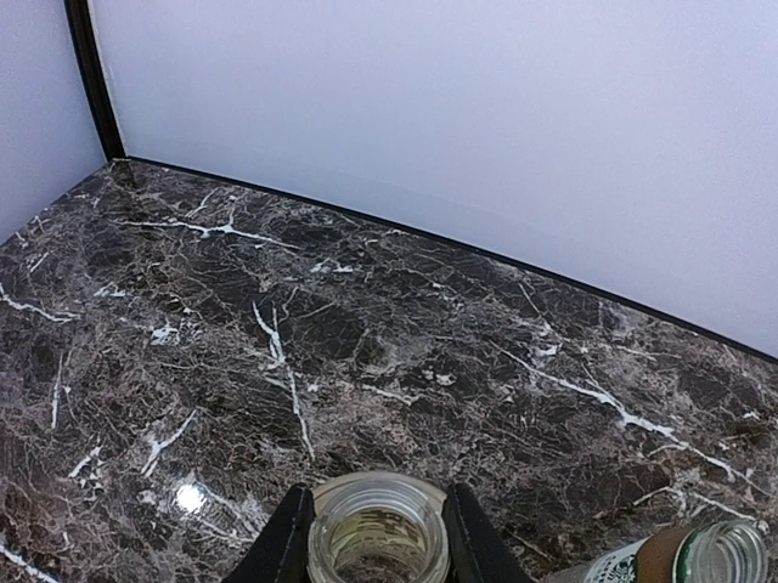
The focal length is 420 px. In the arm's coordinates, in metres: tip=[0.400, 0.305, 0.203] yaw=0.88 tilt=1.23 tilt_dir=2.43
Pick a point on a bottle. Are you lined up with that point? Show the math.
Bottle: at (685, 547)
Where the gripper would land, going straight down: (369, 579)
Gap right in the image ≈ 0.119 m
Gap up in the image ≈ -0.022 m (measured parallel to the ground, though from here the point appears above the landing spot)
Image right, in the arm's axes = (cos(yaw), sin(yaw)) = (cos(0.88), sin(0.88)) = (0.637, 0.771)
Image up, in the arm's axes = (-sin(yaw), cos(yaw)) = (-0.771, 0.637)
Move = gap right × image right + gap up × image up = 0.119 × (0.637, 0.771) + (-0.022) × (-0.771, 0.637) = (0.093, 0.078) m
New position = tip + move = (0.400, 0.305) + (0.093, 0.078) = (0.493, 0.383) m
Length of the move = √(0.093² + 0.078²) = 0.121 m
Lined up (within 0.02 m)? 0.121 ≥ 0.02, so no
